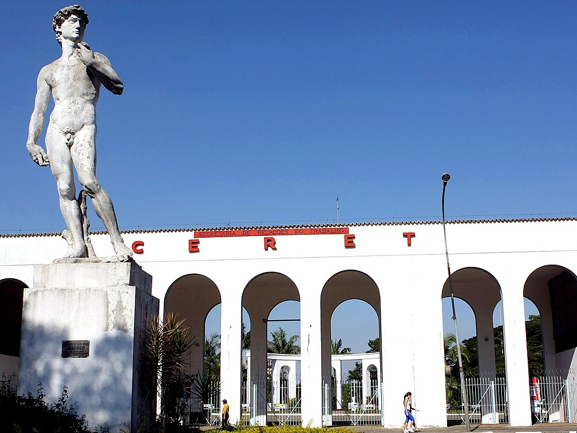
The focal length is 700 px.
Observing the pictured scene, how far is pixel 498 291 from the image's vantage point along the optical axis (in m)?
31.9

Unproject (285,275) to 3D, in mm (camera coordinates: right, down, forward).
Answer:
(-100, 2291, 27485)

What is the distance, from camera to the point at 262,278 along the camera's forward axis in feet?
100.0

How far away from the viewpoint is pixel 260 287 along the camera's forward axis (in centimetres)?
3279

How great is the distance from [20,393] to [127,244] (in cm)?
1827

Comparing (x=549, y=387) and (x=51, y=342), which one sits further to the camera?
(x=549, y=387)

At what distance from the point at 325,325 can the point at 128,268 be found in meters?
21.9

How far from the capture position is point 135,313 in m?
9.96

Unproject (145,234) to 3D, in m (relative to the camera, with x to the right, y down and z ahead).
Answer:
(-5.71, 0.72, 28.08)

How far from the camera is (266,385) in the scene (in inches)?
1125

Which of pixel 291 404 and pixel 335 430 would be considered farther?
pixel 291 404

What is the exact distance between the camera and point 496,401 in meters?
29.2

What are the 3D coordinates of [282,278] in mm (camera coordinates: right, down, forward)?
(-263, 2716, 30783)

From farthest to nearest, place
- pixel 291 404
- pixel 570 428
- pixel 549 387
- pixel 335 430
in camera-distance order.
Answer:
pixel 291 404, pixel 549 387, pixel 570 428, pixel 335 430

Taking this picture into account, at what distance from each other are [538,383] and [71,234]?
23391mm

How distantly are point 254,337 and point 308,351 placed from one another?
593cm

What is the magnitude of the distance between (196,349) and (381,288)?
9.47 m

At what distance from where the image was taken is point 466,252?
2724 cm

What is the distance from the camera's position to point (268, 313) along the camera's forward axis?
1304 inches

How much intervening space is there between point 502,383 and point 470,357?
33468 mm

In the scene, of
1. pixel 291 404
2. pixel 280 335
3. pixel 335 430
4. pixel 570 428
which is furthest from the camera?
pixel 280 335

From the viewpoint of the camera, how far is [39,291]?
1008 centimetres
